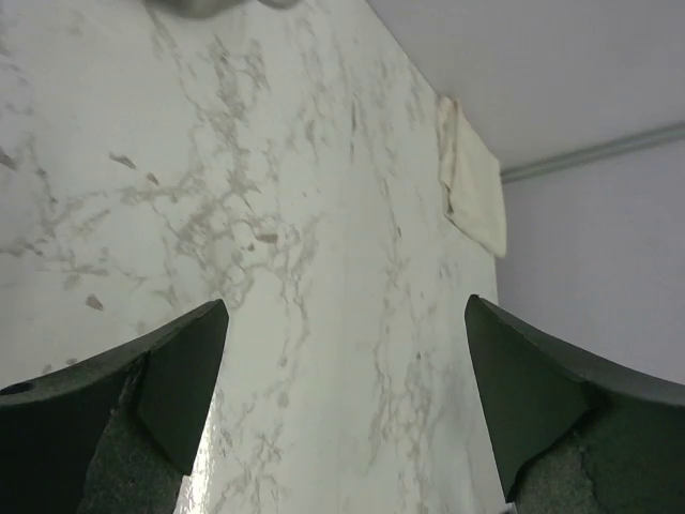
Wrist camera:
Please verify whether the lens is less than 6 centimetres from point (598,396). True or false?
Answer:
false
Report the depth value at point (15,376). Answer in cm. A rough figure will do. Write numbers in words.
Answer:
twenty centimetres
What's the depth to point (120,480)? Answer in cm. A rough figure will do. Write numbers in words.
Answer:
eight centimetres
Distance of point (44,470) from the lens? Answer in cm. A rough figure will do. Write numbers in words.
Answer:
six centimetres
